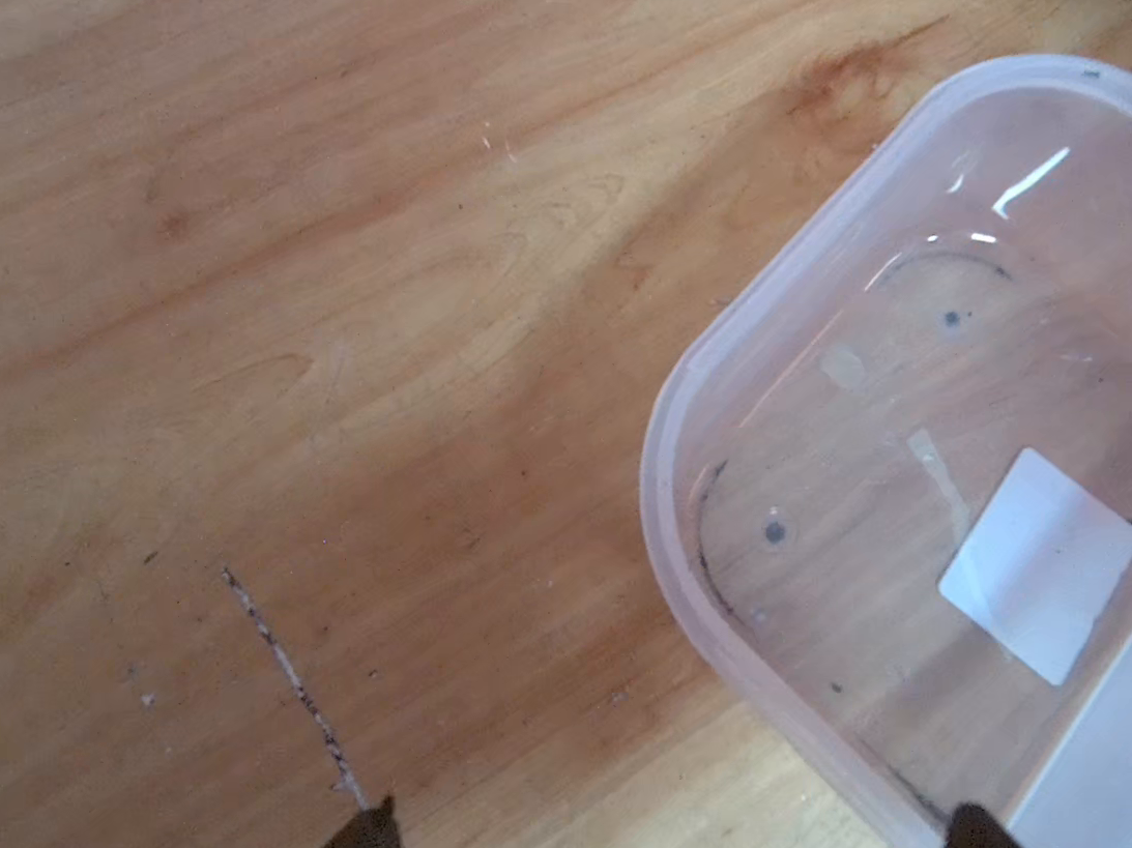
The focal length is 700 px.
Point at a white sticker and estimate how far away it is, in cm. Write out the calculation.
Pixel: (1043, 557)
Opposite edges: (995, 638), (1089, 494)
Span in the image = sqrt((1089 - 995)**2 + (638 - 494)**2) = 172 px
Physical span ~ 4.3 cm
Depth = focal length * physical span / span in the image = 700 * 4.3 / 172 = 17.5 cm
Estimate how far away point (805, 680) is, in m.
0.163
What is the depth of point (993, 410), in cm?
18.2
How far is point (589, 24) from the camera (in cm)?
20.9
